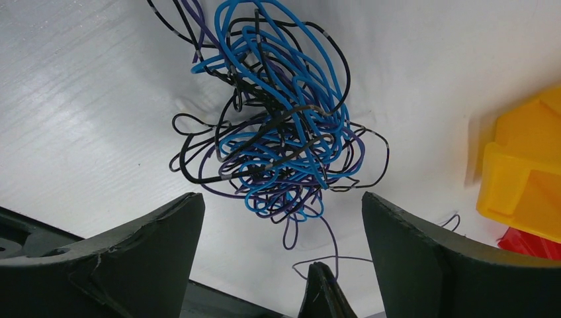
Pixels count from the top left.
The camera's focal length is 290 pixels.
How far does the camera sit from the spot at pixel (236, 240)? About 275 mm.
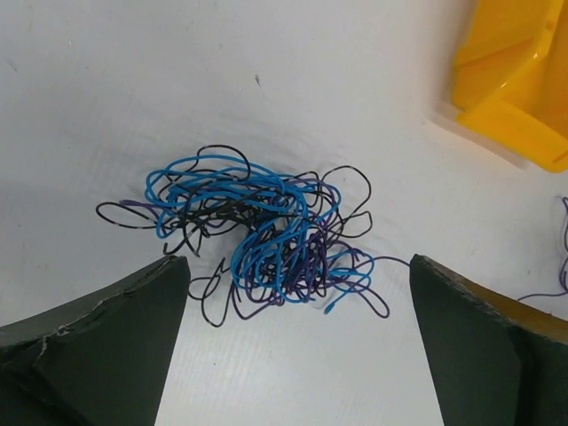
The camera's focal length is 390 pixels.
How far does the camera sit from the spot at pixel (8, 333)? About 76 mm.
